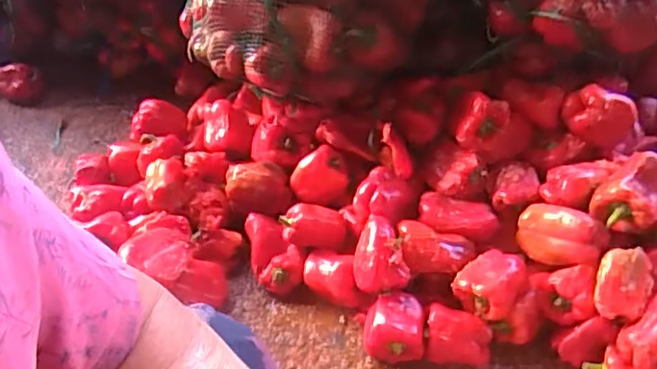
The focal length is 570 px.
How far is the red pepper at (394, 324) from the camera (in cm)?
89.5
